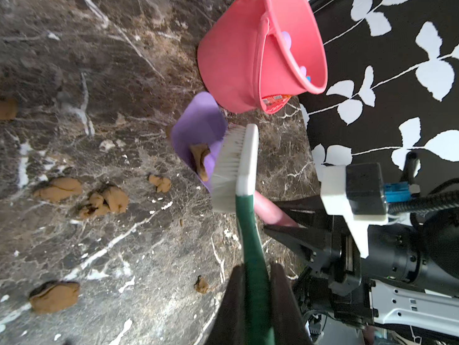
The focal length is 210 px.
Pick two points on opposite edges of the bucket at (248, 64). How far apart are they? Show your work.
True size ≈ 24.2 cm
Edge pixels: (200, 70), (315, 21)
Apparent size = sqrt((315 - 200)^2 + (70 - 21)^2) = 125 px
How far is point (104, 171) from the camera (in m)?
0.241
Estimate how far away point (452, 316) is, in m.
0.350
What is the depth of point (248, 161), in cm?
13.5
